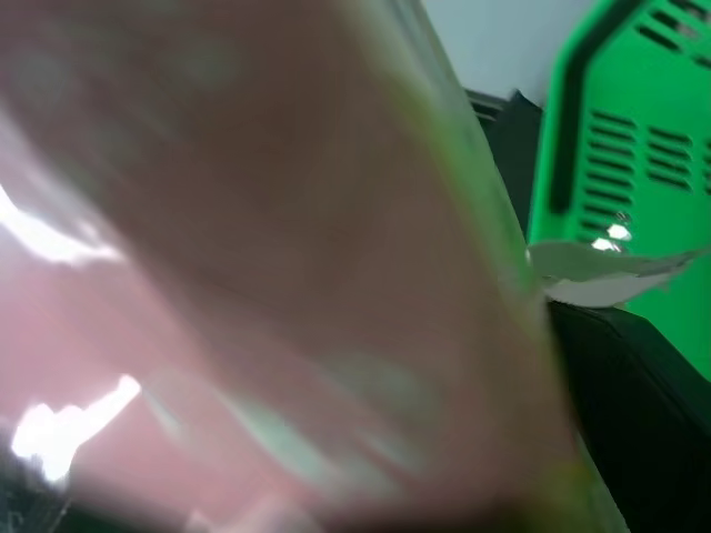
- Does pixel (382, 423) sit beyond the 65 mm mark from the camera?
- No
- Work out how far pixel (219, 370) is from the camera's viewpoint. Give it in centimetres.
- 4.7 cm
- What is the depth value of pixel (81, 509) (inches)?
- 2.4 in
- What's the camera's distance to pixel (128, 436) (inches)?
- 2.1 in
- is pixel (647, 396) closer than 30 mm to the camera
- No
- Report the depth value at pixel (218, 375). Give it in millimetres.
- 47 mm
